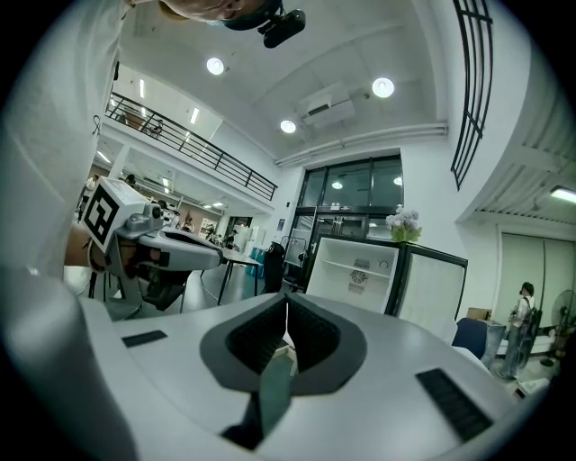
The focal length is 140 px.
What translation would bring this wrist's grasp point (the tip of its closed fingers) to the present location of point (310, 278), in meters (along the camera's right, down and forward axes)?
(0.126, 0.210, 0.577)

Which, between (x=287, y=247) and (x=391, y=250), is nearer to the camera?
(x=391, y=250)

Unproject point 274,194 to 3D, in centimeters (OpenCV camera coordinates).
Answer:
(-53.6, -149.0, 569.8)

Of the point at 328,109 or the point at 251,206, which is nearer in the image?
the point at 328,109

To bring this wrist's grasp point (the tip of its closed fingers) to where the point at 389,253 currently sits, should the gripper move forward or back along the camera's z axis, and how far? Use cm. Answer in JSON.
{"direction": "forward", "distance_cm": 40.9}

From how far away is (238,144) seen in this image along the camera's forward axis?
4353mm

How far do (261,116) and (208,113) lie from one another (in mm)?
1912

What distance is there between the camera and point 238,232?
18.946ft

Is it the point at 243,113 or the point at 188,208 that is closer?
the point at 243,113

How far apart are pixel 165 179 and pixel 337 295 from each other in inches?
256.51

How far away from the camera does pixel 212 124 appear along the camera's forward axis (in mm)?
3682

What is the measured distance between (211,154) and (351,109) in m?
4.43

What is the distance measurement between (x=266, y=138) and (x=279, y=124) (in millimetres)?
812

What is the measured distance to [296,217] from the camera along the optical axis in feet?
16.18

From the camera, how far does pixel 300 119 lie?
3773 mm

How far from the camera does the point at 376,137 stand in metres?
3.12

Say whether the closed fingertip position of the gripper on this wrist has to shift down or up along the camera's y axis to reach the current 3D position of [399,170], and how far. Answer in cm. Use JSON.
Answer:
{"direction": "up", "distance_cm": 168.8}

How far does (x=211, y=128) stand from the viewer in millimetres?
3672

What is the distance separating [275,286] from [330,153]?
180.83 inches

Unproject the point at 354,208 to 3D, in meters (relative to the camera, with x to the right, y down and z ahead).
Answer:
(1.930, -0.587, 3.669)

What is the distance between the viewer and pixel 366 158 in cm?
374.8

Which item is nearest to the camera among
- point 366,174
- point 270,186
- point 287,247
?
point 366,174

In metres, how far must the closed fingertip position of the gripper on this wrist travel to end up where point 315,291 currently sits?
0.69

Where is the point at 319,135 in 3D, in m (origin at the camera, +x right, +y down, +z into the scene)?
(1.133, -3.341, 4.237)

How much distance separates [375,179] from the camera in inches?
135.75

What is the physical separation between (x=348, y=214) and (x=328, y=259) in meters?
3.41

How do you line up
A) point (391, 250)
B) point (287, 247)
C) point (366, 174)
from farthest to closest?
point (287, 247) → point (366, 174) → point (391, 250)
